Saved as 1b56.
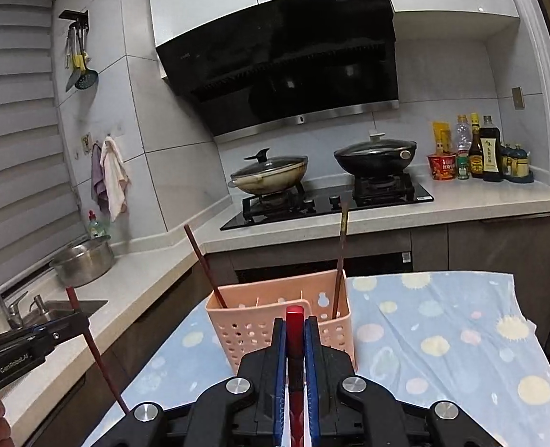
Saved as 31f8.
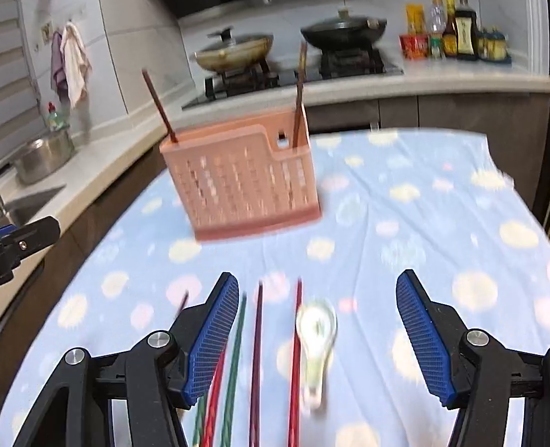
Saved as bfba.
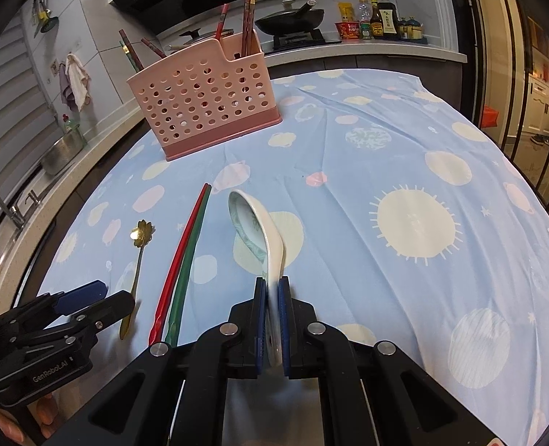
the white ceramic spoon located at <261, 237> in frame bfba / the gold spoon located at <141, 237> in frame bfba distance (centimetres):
12.2
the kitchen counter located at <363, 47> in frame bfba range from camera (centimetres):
56.3
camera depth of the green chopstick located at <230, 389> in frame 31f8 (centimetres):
24.6
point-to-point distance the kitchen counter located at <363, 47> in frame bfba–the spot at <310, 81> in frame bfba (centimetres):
40.6
